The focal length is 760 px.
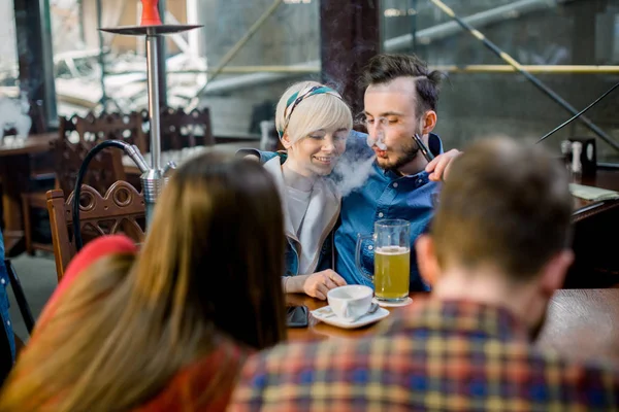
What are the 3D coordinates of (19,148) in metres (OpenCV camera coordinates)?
(-1.98, -0.39, 5.21)

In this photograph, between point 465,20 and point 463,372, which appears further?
point 465,20

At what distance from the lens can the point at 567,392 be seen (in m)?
0.75

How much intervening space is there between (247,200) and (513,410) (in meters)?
0.43

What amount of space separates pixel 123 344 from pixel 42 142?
4.92m

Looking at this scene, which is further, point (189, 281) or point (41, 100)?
point (41, 100)

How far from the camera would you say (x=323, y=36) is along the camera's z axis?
3.88 meters

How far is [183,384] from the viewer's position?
3.14 ft

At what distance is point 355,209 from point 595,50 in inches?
150

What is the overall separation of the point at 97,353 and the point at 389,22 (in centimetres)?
577

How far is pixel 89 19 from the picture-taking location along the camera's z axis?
7.65 meters

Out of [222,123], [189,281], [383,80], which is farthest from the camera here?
[222,123]

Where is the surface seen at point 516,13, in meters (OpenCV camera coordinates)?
(1.62, -1.51, 5.98)

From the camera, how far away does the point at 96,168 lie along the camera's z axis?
4.30m

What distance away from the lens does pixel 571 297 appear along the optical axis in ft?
6.38

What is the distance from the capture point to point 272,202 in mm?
1027

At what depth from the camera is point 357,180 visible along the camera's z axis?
2.26 meters

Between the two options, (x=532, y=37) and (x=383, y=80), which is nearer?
(x=383, y=80)

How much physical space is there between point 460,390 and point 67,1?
7.68 meters

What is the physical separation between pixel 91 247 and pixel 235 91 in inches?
236

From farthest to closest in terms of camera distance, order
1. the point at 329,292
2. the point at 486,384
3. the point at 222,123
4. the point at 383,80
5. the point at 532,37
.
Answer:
the point at 222,123
the point at 532,37
the point at 383,80
the point at 329,292
the point at 486,384

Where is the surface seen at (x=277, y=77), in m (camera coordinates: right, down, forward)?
(-0.29, -1.16, 6.88)

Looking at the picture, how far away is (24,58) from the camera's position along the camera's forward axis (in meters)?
7.22
